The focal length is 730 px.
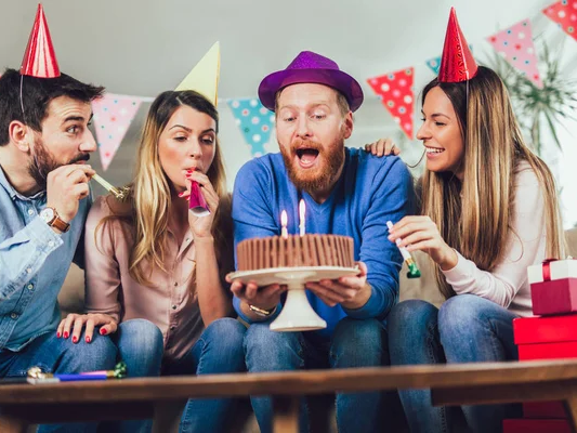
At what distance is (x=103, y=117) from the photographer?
2.70 m

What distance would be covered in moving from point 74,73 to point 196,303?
2670mm

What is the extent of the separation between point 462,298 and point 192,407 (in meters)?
0.68

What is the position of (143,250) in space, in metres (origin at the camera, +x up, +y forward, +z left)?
(-0.10, 2.04, 0.40)

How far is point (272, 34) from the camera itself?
14.3 ft

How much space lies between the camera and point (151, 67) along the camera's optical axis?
14.6 feet

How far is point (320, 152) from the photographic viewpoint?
1.99m

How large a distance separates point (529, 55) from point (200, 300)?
1.60m

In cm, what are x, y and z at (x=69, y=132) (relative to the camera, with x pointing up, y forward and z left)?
(24, 207, 62)

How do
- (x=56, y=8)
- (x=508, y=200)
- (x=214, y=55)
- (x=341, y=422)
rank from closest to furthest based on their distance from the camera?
(x=341, y=422) → (x=508, y=200) → (x=214, y=55) → (x=56, y=8)

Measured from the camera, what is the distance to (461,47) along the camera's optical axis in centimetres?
209

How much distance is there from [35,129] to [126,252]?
422mm

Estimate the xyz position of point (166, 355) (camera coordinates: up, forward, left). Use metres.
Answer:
(-0.38, 2.03, 0.34)

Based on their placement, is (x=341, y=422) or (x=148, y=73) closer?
(x=341, y=422)

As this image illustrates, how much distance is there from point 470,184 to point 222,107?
297 centimetres

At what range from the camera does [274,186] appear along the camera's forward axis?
6.63ft

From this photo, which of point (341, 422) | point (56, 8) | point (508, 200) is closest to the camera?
point (341, 422)

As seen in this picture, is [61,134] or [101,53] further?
[101,53]

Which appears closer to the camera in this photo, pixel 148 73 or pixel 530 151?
pixel 530 151

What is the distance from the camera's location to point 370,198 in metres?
1.96

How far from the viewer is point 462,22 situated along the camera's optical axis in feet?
14.1

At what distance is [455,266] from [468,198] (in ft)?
0.93

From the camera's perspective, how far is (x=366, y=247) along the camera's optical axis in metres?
1.86
